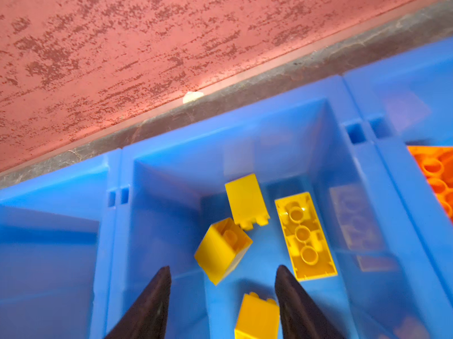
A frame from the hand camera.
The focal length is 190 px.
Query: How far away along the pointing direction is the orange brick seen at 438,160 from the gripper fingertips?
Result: 7.6 cm.
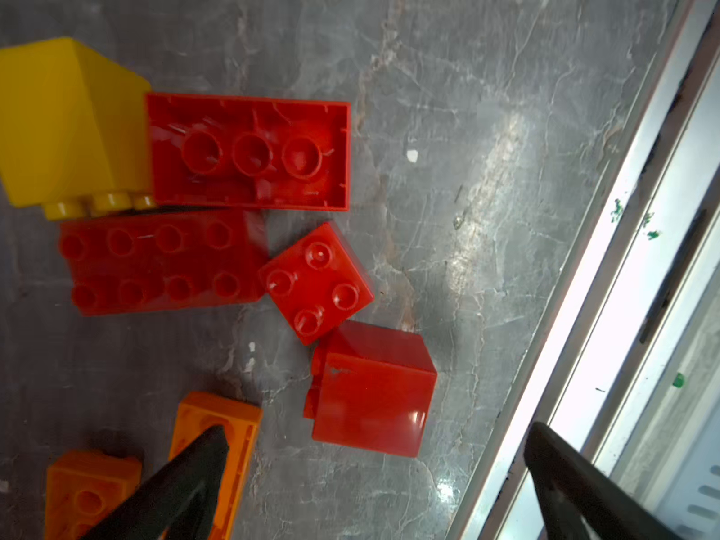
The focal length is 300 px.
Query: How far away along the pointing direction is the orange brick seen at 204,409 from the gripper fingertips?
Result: 2.5 cm.
